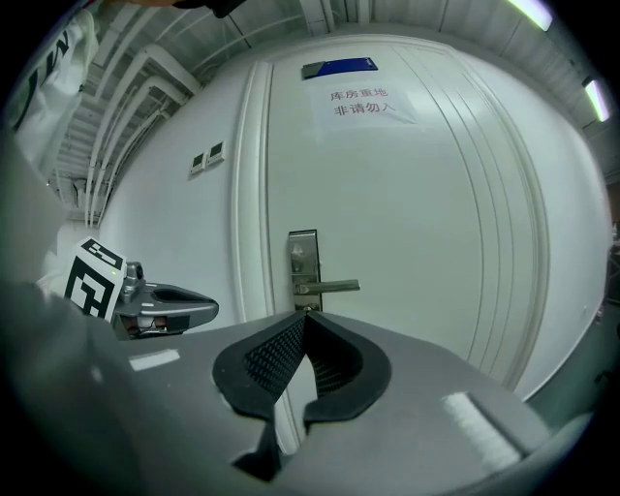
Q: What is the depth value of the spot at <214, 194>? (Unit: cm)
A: about 42.1 cm
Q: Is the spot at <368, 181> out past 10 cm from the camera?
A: yes
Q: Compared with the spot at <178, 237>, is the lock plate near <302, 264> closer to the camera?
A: yes
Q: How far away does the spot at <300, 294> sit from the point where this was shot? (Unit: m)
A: about 0.332 m
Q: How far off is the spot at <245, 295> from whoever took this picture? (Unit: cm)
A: about 36.3 cm
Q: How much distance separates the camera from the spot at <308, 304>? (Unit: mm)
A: about 326 mm
